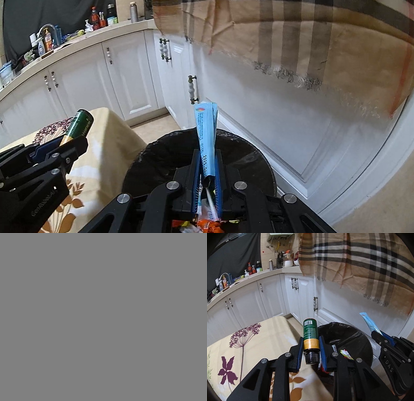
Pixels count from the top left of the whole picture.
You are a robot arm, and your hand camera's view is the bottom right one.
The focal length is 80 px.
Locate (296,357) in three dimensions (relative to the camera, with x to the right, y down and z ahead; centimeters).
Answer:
(-1.5, 4.3, 7.7)

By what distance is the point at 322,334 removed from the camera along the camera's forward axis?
35.8 cm

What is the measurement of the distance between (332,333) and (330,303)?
0.20 meters

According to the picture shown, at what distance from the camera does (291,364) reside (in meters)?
0.07

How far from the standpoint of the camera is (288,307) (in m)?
1.17

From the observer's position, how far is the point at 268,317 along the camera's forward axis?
1.04 m

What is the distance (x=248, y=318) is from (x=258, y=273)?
81.4 centimetres

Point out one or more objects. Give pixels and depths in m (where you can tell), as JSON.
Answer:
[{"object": "cluttered counter", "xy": [245, 275]}, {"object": "floral cloth", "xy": [251, 342], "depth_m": 0.195}, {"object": "bin", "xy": [353, 336], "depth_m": 0.323}, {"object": "plaid cloth", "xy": [362, 264], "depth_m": 0.189}]

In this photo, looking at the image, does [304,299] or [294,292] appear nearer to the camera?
[304,299]

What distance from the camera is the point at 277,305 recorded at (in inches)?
41.48

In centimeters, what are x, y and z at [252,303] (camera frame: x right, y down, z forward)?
(-71.4, -17.9, 79.3)

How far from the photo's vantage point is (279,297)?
39.80 inches

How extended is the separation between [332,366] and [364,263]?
30.7cm

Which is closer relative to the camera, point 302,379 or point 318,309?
point 302,379

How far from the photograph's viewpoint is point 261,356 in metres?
0.16

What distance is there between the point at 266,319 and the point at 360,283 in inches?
45.33

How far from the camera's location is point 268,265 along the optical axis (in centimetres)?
106.4

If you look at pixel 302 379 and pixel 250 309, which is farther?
pixel 250 309
